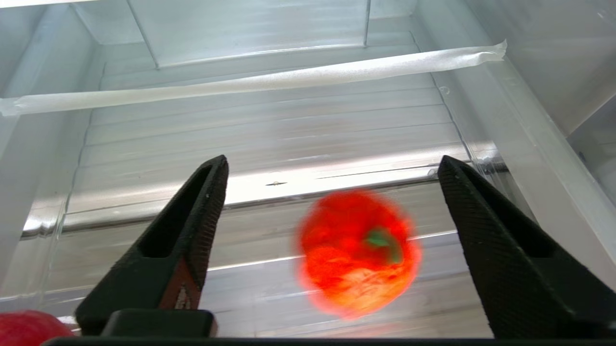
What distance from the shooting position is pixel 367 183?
12.36 inches

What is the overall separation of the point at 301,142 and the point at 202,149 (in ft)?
0.291

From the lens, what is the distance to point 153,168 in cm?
27.4

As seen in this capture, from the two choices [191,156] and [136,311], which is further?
[191,156]

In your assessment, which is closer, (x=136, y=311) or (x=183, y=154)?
(x=136, y=311)

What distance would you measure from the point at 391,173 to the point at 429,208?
0.176 ft

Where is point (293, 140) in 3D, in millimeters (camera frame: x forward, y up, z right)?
(286, 31, -16)

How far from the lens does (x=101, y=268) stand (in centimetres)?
28.1

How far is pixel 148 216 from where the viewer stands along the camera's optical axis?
0.299 metres

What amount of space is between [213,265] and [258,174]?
0.094m

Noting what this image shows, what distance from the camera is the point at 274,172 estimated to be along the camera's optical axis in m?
0.281

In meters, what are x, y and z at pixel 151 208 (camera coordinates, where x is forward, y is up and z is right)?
(0.290, -0.032, -0.150)

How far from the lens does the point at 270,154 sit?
0.282 metres

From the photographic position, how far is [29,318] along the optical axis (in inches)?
6.62

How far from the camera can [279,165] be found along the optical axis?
11.08 inches

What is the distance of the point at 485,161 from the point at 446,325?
157 mm
